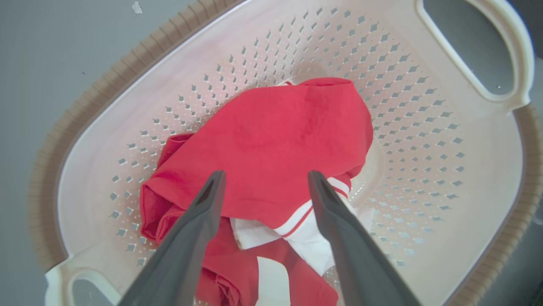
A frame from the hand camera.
(1) Depth of the spot at (426, 230) from the viewer? Report lengths in mm.
Solution: The camera is 164 millimeters from the spot at (426, 230).
(2) In the actual world, the spot at (57, 29) is how far from the spot at (96, 35)? Report lengths in mm.
Solution: 54 millimeters or so.
(3) Along the viewing direction, how far away is the spot at (96, 35)? Report lengths in mm.
Solution: Somewhere near 263 millimeters.
(4) How far into the scene is the spot at (164, 147), counting from the camera? Report lengths in mm.
Solution: Close to 193 millimeters.
